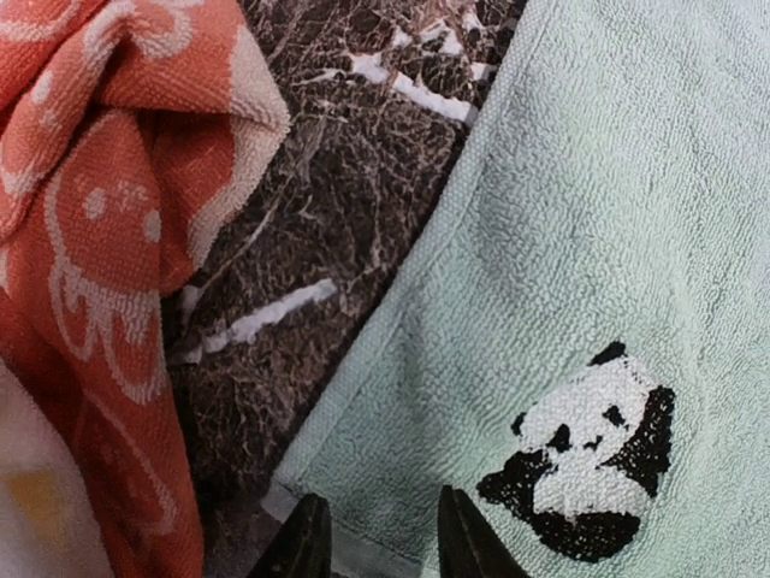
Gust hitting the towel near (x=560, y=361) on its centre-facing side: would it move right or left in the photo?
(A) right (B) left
(A) right

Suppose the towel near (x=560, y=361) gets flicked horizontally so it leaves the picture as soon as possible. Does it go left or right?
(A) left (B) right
(B) right

